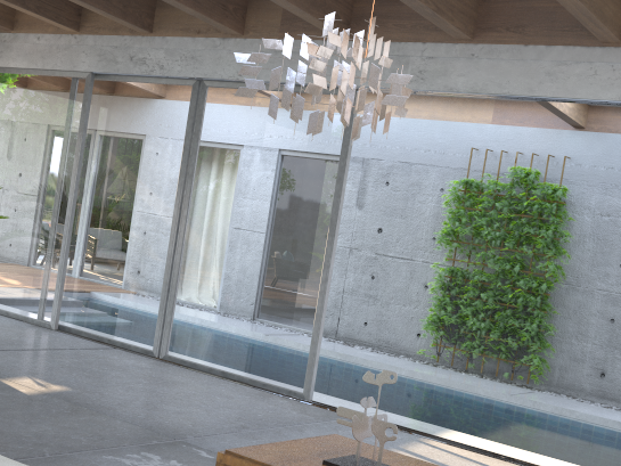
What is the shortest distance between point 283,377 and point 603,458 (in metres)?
2.83

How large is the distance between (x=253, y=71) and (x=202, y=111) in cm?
532

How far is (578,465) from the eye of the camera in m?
7.84

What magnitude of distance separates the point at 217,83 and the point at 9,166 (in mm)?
3013

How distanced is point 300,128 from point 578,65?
8.58 ft

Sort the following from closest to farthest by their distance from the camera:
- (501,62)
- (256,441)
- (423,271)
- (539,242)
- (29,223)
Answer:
1. (256,441)
2. (501,62)
3. (29,223)
4. (539,242)
5. (423,271)

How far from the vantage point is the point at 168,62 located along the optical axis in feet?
32.3

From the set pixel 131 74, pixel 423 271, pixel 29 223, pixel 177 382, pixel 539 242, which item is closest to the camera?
pixel 177 382

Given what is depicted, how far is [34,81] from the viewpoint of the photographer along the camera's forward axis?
11.1m

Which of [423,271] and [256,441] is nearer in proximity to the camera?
[256,441]

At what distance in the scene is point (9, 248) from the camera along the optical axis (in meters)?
11.1

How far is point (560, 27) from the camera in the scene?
7524 millimetres

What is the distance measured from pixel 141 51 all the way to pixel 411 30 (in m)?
3.10

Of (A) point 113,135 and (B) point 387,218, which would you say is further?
(B) point 387,218

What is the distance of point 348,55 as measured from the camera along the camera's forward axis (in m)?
4.34

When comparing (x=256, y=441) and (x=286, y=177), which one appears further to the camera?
(x=286, y=177)

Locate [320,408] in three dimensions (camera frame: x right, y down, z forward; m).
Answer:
(0.09, 1.49, 8.52)

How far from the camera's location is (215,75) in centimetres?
949

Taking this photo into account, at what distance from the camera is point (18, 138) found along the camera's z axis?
11.2 meters

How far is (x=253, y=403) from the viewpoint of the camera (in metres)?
8.25

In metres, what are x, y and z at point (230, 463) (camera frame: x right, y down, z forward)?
(-0.40, 1.15, 5.00)

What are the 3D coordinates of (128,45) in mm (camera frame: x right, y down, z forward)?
(-1833, -1887, 10173)

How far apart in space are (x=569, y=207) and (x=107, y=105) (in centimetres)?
540
